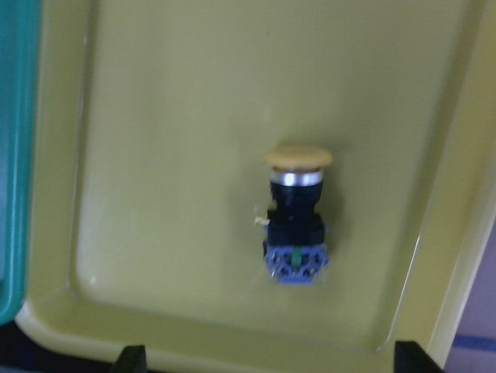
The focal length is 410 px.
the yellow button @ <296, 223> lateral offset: right 2.1 centimeters
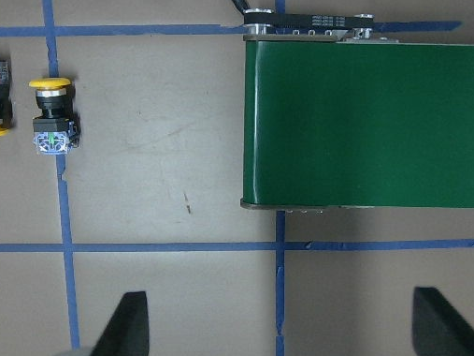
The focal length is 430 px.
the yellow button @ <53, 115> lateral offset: left 20.6 centimeters
